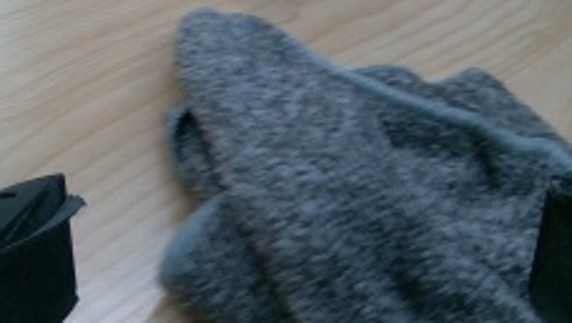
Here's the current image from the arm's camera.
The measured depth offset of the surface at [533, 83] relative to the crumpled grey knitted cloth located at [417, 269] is 12 cm.
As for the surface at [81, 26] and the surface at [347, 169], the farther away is the surface at [81, 26].
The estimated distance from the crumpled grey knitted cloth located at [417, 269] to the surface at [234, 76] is 9 cm.
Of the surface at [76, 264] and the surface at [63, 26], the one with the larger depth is the surface at [63, 26].
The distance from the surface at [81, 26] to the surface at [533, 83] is 20 cm.
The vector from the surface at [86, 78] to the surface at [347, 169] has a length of 10 cm.
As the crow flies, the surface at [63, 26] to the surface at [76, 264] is 10 cm.
